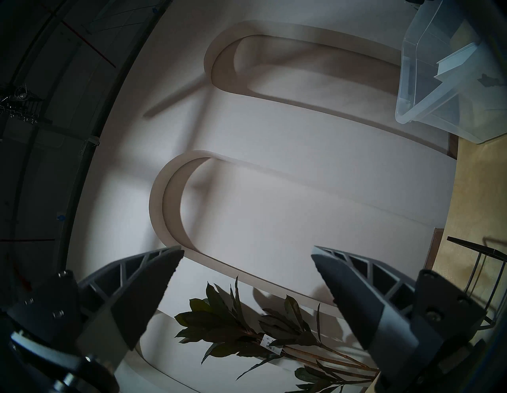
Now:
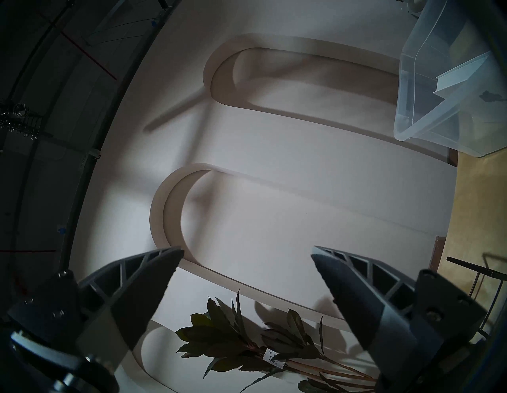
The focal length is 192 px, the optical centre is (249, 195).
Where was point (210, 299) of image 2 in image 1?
[209, 285]
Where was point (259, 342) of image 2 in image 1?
[257, 328]
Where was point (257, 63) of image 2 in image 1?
[259, 50]
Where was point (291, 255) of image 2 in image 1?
[289, 243]
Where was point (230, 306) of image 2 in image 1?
[228, 292]
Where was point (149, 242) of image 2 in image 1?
[149, 230]
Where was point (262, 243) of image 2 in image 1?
[261, 231]
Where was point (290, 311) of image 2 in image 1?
[288, 297]
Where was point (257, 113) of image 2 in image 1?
[258, 101]
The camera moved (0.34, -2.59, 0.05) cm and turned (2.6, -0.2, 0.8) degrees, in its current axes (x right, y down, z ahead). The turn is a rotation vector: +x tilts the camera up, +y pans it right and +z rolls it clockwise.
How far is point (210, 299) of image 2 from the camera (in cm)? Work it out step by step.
Same point in image 1: (209, 285)
Lens distortion: small
Without the rotation = (209, 285) rotated by (-2.6, 0.2, -0.8) degrees = (210, 296)
Shift in y = 296 − 299 = -3 px, too small to triangulate
Depth ≈ 102.1 cm
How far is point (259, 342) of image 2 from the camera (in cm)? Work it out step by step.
Same point in image 1: (257, 328)
Lens distortion: too large to triangulate
Depth ≈ 117.6 cm
